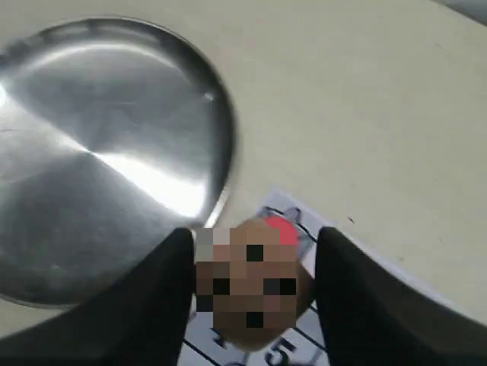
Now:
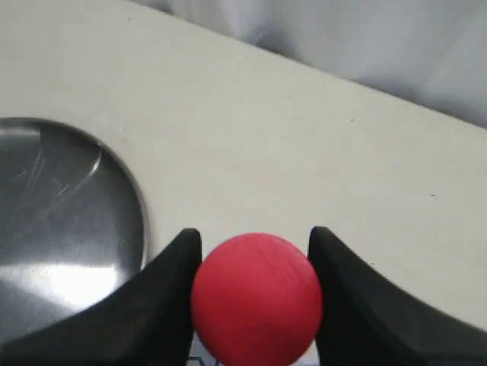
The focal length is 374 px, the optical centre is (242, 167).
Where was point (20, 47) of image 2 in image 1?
out of view
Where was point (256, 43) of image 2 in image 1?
out of view
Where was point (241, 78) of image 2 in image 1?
out of view
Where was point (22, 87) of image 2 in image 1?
out of view
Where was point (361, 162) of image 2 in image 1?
[432, 85]
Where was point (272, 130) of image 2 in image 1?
[348, 45]
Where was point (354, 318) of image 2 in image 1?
on the gripper
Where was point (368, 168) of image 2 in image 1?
[438, 91]
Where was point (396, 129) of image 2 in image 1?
[471, 53]
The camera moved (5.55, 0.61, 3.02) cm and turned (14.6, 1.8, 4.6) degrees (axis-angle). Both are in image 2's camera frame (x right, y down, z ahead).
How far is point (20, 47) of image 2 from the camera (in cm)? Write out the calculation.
Same point in image 1: out of view, so can't triangulate
Depth ≈ 39.5 cm
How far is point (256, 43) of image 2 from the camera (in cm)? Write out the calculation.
Same point in image 1: out of view, so can't triangulate
Depth ≈ 41.2 cm
